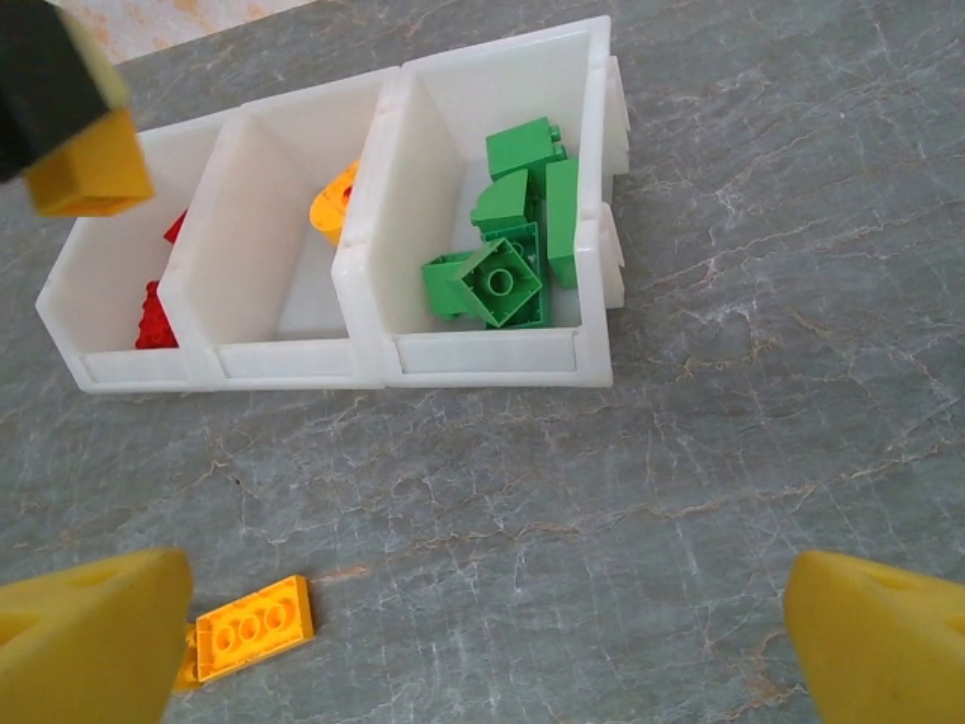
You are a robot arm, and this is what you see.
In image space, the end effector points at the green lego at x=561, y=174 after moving up.
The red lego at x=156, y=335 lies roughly 392 mm from the fingertips.
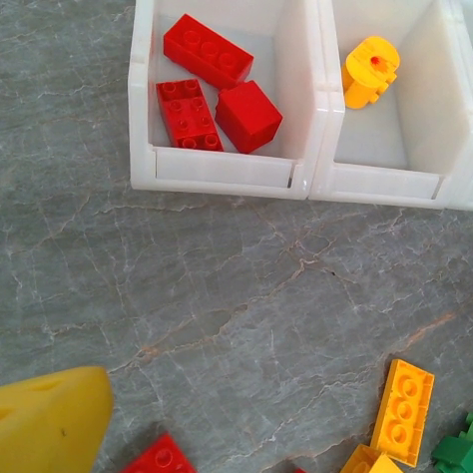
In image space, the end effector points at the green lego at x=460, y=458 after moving down.
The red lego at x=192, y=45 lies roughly 288 mm from the fingertips.
